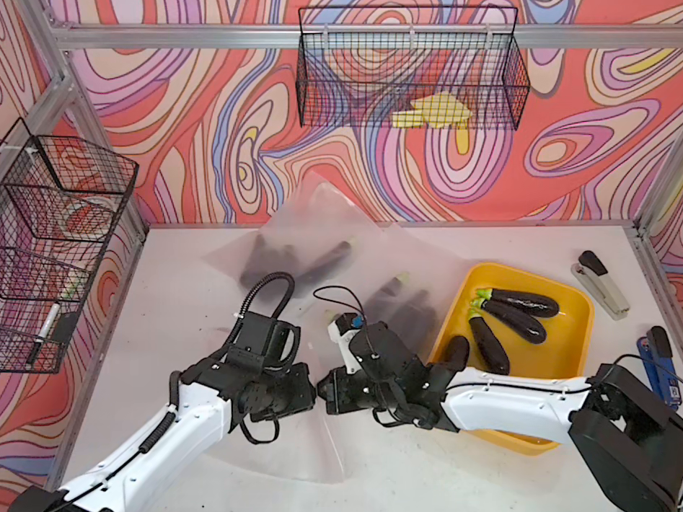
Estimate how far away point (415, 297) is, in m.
1.079
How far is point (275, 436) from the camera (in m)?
0.721
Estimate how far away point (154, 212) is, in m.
1.232
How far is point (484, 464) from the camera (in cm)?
88.1
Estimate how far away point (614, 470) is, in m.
0.479
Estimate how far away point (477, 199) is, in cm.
122.7
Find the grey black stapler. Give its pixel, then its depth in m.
(587, 270), 1.102 m
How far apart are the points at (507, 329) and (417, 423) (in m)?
0.420
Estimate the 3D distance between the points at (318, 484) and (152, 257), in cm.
66.2
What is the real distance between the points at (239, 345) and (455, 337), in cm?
46.7
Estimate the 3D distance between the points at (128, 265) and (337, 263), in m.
0.489
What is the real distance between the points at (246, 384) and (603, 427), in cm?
37.4
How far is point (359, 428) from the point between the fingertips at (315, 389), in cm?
12.1
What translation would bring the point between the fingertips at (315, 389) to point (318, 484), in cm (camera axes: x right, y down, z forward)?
0.5, 15.3, -0.5
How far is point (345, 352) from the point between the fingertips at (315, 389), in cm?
16.5
